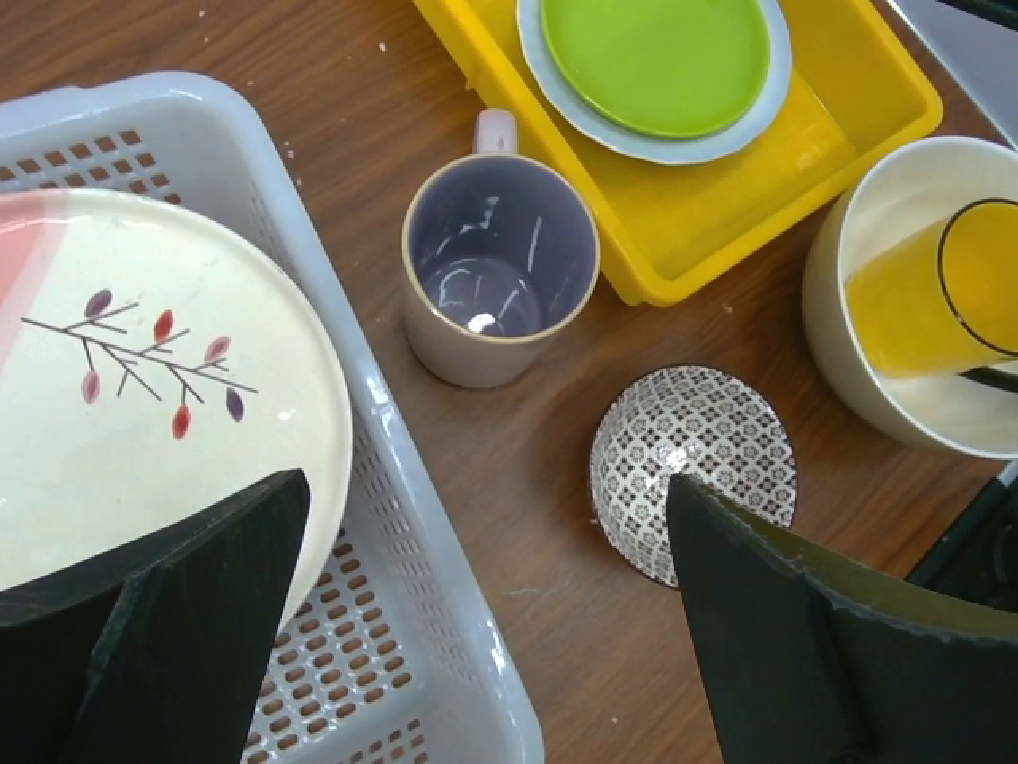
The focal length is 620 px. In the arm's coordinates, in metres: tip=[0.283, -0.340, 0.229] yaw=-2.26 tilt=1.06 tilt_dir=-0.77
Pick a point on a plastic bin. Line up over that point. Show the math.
Plastic bin: pixel (390, 669)
Going straight down, the gripper lands at: (450, 508)
Error right in the picture ≈ -0.030 m
Error up in the picture ≈ -0.086 m
Picture right, in the arm's axes = (cos(yaw), sin(yaw)) = (cos(-2.26), sin(-2.26)) = (-0.636, -0.772)
Picture up, in the arm's axes = (-sin(yaw), cos(yaw)) = (0.772, -0.636)
Move = error right × picture right + error up × picture up = -0.030 × (-0.636, -0.772) + (-0.086) × (0.772, -0.636) = (-0.047, 0.078) m
New position = tip + move = (0.283, -0.340) + (-0.047, 0.078) = (0.236, -0.262) m
Distance to move = √((-0.047)² + 0.078²) = 0.091 m
Already lined up (within 0.02 m)? 0.091 ≥ 0.02, so no
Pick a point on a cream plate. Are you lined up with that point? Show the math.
Cream plate: pixel (170, 374)
Going straight down, the gripper lands at: (450, 508)
Error right in the picture ≈ -0.114 m
Error up in the picture ≈ 0.049 m
Picture right, in the arm's axes = (cos(yaw), sin(yaw)) = (cos(-2.26), sin(-2.26)) = (-0.636, -0.772)
Picture up, in the arm's axes = (-sin(yaw), cos(yaw)) = (0.772, -0.636)
Move = error right × picture right + error up × picture up = -0.114 × (-0.636, -0.772) + 0.049 × (0.772, -0.636) = (0.110, 0.057) m
New position = tip + move = (0.283, -0.340) + (0.110, 0.057) = (0.393, -0.283) m
Distance to move = √(0.110² + 0.057²) = 0.124 m
Lined up (within 0.02 m)? 0.124 ≥ 0.02, so no
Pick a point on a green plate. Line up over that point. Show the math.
Green plate: pixel (670, 67)
Going straight down, the gripper lands at: (450, 508)
Error right in the picture ≈ 0.131 m
Error up in the picture ≈ 0.271 m
Picture right, in the arm's axes = (cos(yaw), sin(yaw)) = (cos(-2.26), sin(-2.26)) = (-0.636, -0.772)
Picture up, in the arm's axes = (-sin(yaw), cos(yaw)) = (0.772, -0.636)
Move = error right × picture right + error up × picture up = 0.131 × (-0.636, -0.772) + 0.271 × (0.772, -0.636) = (0.126, -0.273) m
New position = tip + move = (0.283, -0.340) + (0.126, -0.273) = (0.409, -0.613) m
Distance to move = √(0.126² + (-0.273)²) = 0.301 m
Already lined up (within 0.02 m)? 0.301 ≥ 0.02, so no
